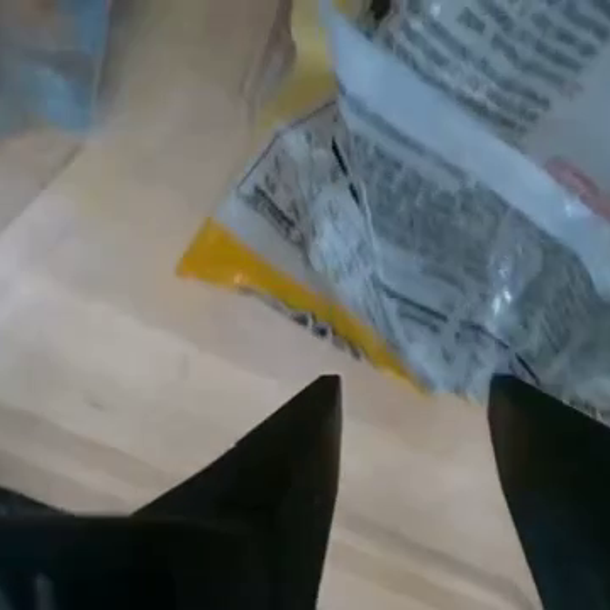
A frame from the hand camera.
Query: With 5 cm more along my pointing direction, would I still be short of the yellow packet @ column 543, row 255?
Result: No
